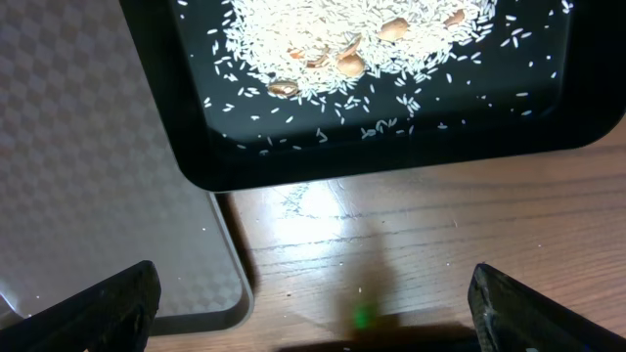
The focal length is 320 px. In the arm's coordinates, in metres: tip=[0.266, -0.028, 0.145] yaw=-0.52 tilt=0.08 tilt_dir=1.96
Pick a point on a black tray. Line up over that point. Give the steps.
Black tray: at (574, 102)
Where the gripper would land: (324, 145)
Gap right in the image ≈ 0.161 m
Gap up in the image ≈ 0.036 m
Image right, in the arm's axes = (cos(yaw), sin(yaw)) = (cos(-0.52), sin(-0.52)) = (0.868, -0.497)
Image up, in the arm's axes = (-sin(yaw), cos(yaw)) = (0.497, 0.868)
Move = gap right · image right + gap up · image up = 0.161 · (0.868, -0.497) + 0.036 · (0.497, 0.868) = (0.158, -0.049) m
Target = tip + move = (0.266, -0.028) + (0.158, -0.049) = (0.424, -0.077) m
Distance to move = √(0.158² + (-0.049)²) = 0.165 m
Lined up before the move (within 0.02 m)? 0.165 ≥ 0.02, so no
